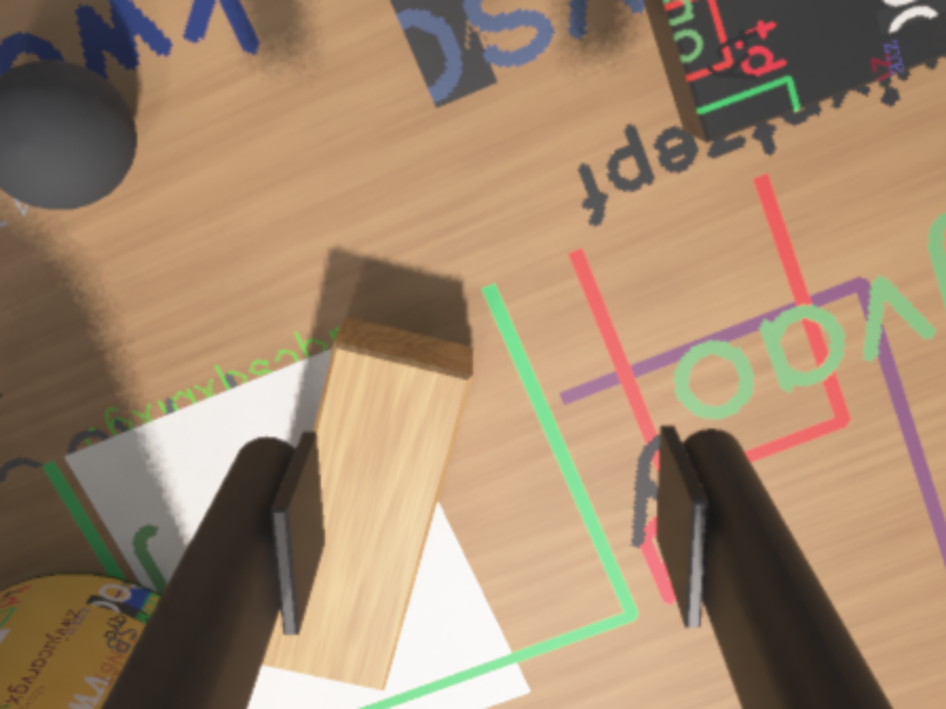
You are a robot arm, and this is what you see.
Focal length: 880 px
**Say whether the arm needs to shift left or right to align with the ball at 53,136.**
left

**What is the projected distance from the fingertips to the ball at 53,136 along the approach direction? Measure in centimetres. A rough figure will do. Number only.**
4

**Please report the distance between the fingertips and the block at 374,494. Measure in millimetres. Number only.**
68

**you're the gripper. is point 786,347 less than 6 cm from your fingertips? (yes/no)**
No

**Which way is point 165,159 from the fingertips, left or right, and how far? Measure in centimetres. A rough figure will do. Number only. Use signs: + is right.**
-7

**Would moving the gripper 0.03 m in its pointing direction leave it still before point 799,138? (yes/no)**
Yes

